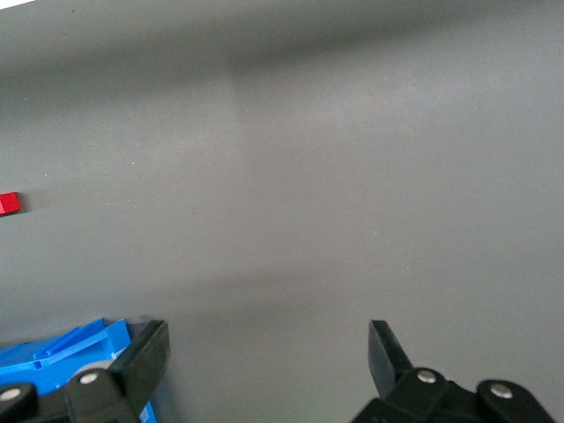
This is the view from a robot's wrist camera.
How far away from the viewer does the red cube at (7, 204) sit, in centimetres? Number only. 63.9
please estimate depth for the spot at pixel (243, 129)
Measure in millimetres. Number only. 598
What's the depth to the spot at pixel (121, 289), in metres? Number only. 0.670
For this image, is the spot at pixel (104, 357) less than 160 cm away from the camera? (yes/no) yes
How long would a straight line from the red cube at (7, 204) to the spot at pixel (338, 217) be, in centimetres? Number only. 62.2
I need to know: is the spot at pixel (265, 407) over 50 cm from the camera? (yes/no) yes
